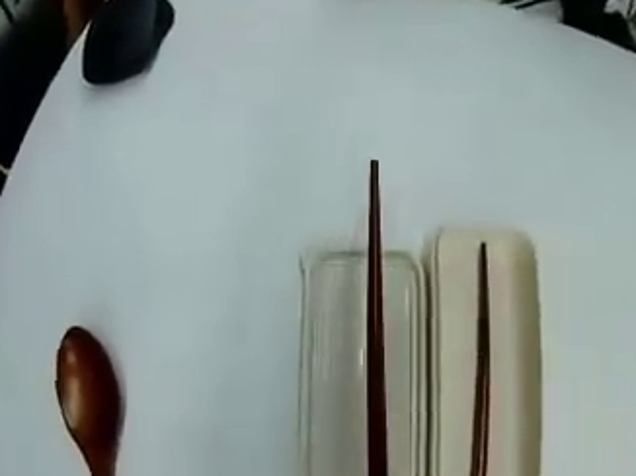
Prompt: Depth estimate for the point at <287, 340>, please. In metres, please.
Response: 0.191 m or so.

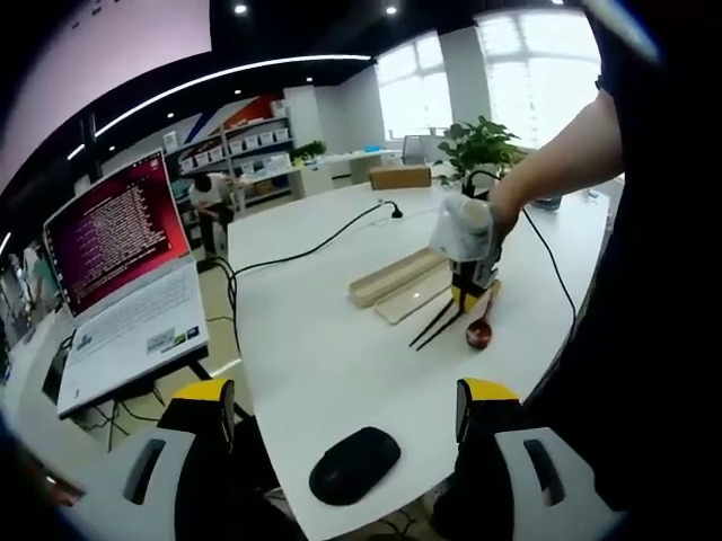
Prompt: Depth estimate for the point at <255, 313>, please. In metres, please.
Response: 0.433 m or so.

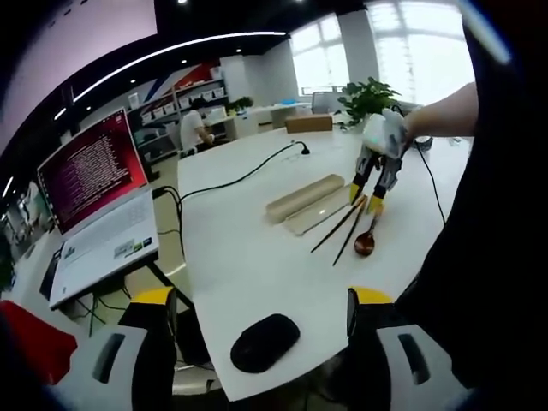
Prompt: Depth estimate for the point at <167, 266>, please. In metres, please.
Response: 1.395 m or so.

